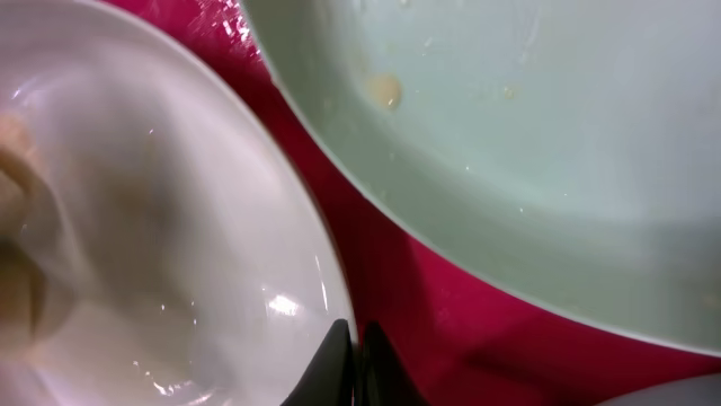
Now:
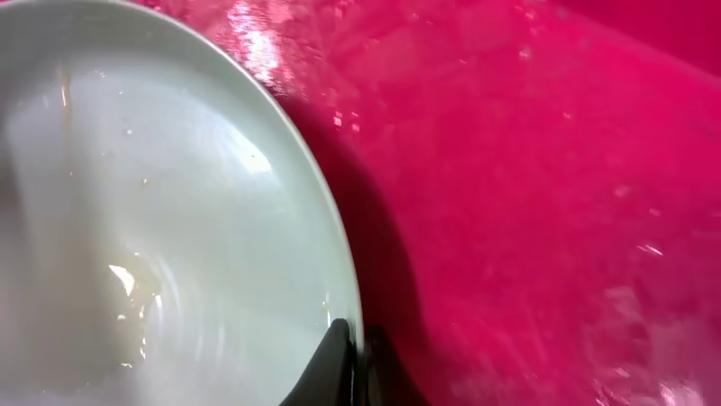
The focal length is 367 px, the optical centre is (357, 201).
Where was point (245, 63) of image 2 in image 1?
out of view
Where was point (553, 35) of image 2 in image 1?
out of view
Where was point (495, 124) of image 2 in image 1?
out of view
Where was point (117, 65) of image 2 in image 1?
out of view
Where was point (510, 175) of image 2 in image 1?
out of view
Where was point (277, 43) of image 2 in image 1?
out of view
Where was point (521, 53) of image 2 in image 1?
out of view
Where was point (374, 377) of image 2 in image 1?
on the gripper
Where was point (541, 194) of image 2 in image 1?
out of view
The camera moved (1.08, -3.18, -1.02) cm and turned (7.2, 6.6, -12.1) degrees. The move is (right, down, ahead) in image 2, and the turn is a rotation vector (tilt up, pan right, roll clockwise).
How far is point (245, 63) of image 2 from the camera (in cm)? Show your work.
Match in image 1: out of view, so can't triangulate
Depth by eye ~ 10.6 cm
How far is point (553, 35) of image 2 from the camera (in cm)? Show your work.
Match in image 1: out of view, so can't triangulate
Depth by eye ~ 8.9 cm
